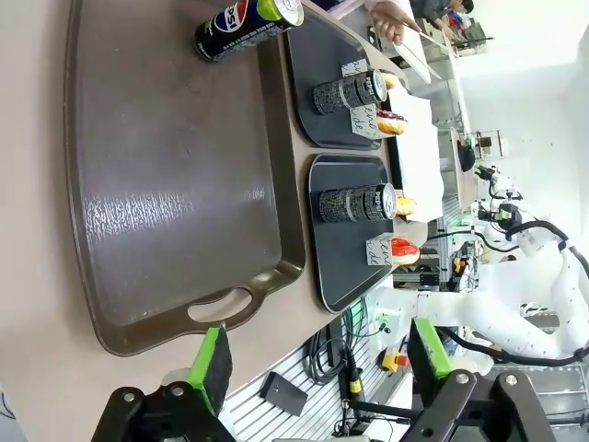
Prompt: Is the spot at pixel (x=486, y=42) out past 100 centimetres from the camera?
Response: yep

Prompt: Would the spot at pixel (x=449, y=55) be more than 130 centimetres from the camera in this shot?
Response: yep

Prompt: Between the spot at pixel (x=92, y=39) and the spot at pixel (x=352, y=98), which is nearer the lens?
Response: spot at pixel (x=92, y=39)

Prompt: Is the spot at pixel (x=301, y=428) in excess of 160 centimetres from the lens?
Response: nope

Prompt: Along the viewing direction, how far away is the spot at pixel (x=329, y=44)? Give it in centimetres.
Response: 56

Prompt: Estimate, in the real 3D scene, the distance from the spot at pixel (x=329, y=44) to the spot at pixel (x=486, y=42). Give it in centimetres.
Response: 367

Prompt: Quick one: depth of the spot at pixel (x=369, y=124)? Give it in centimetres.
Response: 63

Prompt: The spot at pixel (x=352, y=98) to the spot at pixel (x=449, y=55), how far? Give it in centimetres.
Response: 350

